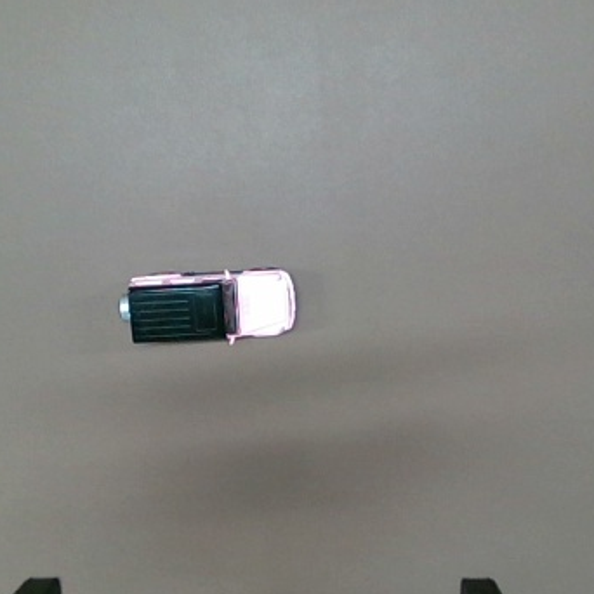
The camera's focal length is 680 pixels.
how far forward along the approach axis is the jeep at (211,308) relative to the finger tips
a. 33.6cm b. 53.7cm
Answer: a
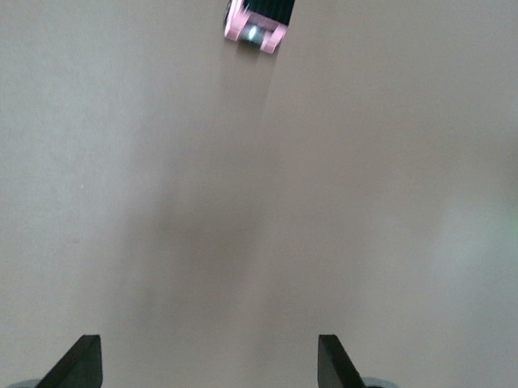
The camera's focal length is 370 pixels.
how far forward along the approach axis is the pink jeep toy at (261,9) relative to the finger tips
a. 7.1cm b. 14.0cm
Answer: b
